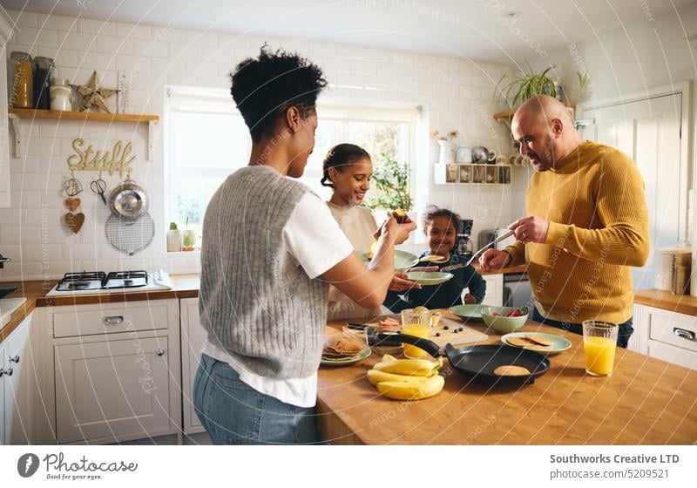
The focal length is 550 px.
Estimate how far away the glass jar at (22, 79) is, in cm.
277.9
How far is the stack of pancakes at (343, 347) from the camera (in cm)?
144.4
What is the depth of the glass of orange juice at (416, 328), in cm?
161.2
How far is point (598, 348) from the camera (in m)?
1.30
